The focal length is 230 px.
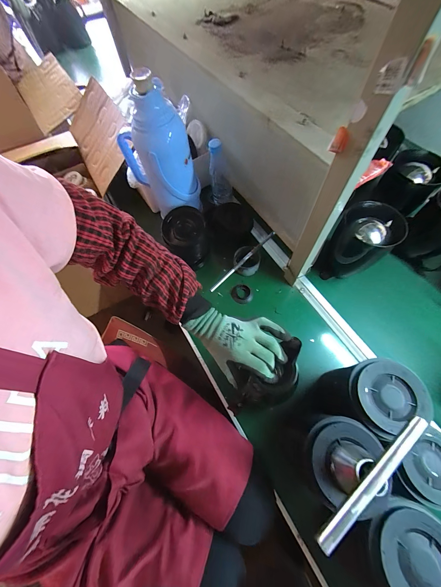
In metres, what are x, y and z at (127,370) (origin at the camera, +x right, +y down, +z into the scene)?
(-0.185, 0.154, 0.455)

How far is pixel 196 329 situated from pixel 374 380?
1.004 feet

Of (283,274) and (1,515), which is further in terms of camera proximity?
(283,274)

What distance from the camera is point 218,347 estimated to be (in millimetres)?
388

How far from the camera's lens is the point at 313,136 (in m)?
0.402

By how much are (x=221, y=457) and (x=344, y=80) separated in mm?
718

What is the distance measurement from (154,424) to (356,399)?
14.58 inches

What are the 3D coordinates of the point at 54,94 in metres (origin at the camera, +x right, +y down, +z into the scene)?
(-0.601, -0.721, 0.828)

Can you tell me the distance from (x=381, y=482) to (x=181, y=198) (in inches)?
26.71

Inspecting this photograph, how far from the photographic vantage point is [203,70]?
20.34 inches

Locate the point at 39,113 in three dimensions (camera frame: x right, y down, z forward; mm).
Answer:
(-671, -668, 850)

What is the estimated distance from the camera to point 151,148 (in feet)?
1.664

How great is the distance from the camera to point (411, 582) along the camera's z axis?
0.273 m

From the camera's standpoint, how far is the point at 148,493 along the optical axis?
0.444 metres

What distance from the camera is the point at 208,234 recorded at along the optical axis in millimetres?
682

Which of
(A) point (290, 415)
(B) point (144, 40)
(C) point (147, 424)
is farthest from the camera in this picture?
(B) point (144, 40)

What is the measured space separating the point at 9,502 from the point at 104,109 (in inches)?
36.61

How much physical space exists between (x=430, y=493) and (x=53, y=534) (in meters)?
0.585

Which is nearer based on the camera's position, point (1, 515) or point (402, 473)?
point (1, 515)

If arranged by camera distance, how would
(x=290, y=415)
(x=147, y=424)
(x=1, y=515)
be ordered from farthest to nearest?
(x=290, y=415) → (x=147, y=424) → (x=1, y=515)

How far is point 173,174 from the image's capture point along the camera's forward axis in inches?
22.26

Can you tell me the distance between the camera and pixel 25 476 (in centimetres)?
18.2

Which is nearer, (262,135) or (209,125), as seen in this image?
(262,135)
